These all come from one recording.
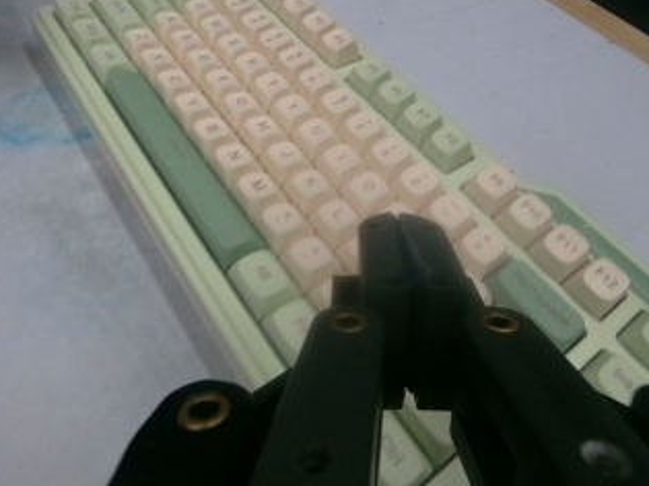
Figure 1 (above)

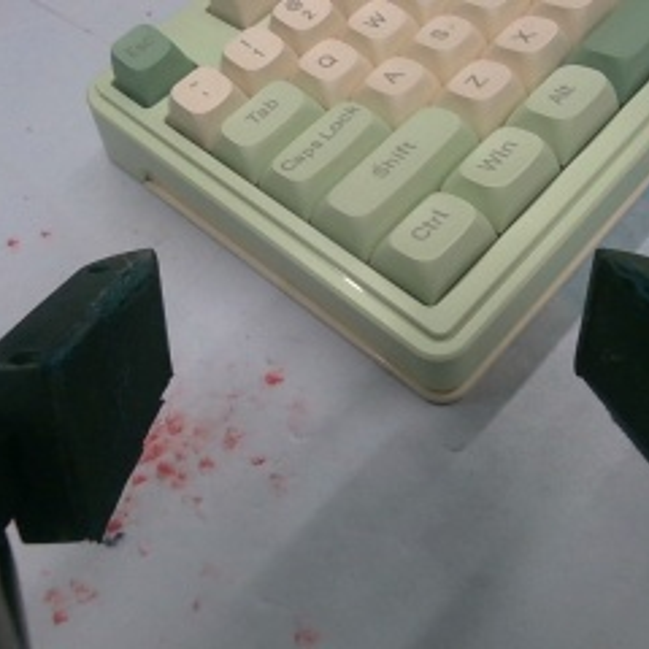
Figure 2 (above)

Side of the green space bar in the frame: right.
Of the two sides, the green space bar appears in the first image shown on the left.
